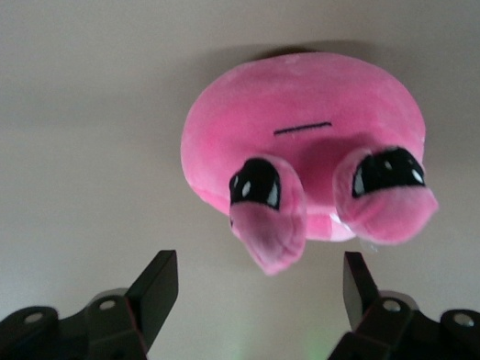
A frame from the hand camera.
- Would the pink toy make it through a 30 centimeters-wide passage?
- yes
